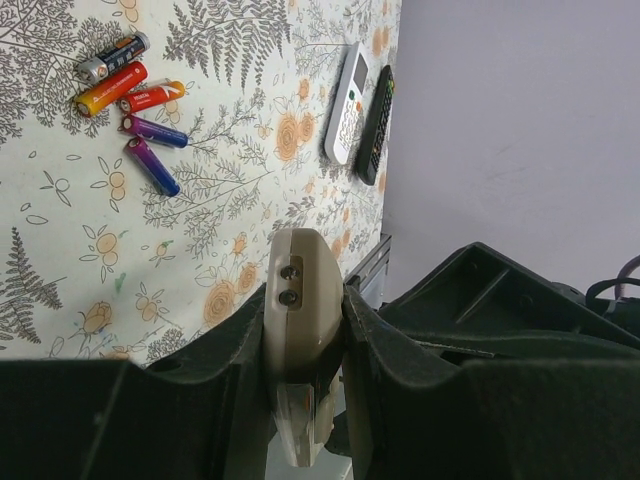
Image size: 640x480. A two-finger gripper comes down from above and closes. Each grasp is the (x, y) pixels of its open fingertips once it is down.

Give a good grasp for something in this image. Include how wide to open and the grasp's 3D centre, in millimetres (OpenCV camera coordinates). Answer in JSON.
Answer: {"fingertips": [[113, 164], [179, 66]], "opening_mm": 78, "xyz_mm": [-96, -77, 229]}

